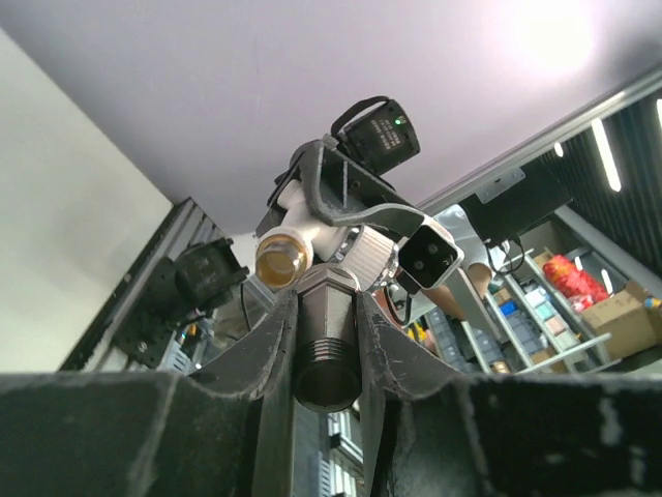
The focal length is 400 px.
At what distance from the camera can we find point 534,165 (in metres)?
0.93

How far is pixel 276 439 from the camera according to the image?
0.271 feet

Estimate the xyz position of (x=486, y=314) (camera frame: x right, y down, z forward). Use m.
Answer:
(0.380, 0.162, 1.001)

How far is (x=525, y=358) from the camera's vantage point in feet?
13.27

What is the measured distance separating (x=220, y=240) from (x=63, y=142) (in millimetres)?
303

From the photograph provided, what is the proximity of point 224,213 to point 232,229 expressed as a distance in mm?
40

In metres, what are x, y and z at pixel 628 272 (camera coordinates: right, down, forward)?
(2.925, 0.233, 3.959)

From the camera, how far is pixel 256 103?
0.74 metres

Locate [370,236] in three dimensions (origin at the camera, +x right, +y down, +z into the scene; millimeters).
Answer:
(21, -7, 233)

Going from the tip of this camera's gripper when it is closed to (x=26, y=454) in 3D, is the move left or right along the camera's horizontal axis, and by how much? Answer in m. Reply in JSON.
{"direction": "left", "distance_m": 0.021}

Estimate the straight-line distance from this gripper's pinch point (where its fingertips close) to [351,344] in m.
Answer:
0.03

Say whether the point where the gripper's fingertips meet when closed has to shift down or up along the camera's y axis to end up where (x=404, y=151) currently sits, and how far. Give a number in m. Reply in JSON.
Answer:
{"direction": "up", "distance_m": 0.106}

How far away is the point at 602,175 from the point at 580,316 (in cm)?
140.6

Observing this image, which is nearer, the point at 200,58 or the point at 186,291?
the point at 186,291

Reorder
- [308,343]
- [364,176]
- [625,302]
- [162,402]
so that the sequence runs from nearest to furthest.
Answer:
[162,402] < [308,343] < [364,176] < [625,302]

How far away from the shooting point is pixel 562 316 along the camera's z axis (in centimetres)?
416.0

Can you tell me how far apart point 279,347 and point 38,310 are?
464mm

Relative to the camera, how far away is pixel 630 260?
411.1 cm

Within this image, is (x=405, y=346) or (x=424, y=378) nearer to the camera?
(x=424, y=378)

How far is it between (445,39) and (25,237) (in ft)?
2.28

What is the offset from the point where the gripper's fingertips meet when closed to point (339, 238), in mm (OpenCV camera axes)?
(5, -25, 80)

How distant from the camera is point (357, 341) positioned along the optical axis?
0.396 feet

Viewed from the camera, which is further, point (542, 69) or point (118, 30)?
point (542, 69)

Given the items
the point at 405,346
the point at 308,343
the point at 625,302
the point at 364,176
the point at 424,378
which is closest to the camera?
the point at 424,378

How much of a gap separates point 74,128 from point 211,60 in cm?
25.1

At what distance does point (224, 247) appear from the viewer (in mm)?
544

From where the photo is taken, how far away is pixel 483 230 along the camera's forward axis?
3.133ft
